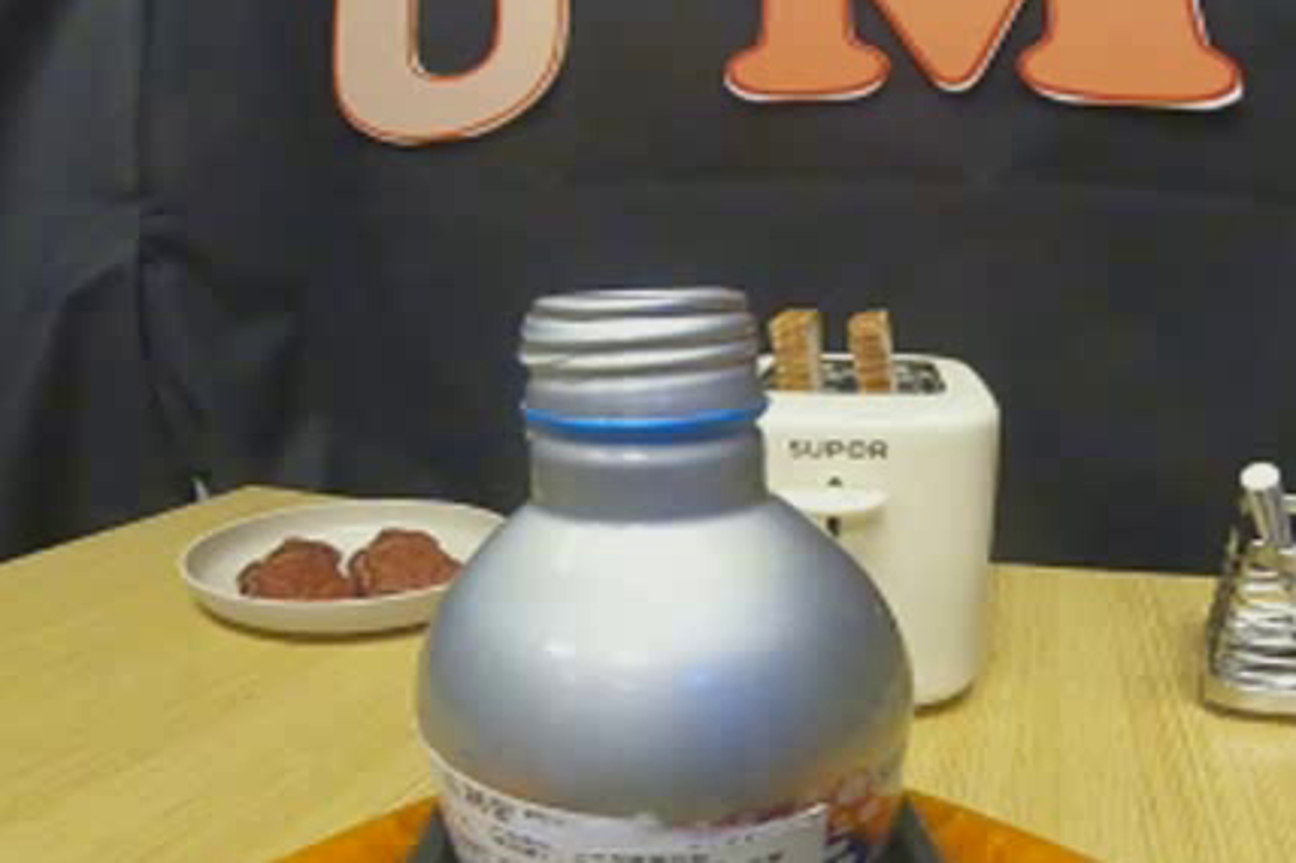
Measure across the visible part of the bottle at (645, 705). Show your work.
Physical size: about 6.0 cm
Edge pixels: (419, 705), (909, 705)
Size in the image = 909 - 419 = 490 px
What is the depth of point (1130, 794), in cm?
33.3
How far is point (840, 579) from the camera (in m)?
0.12
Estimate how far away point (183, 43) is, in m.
0.86
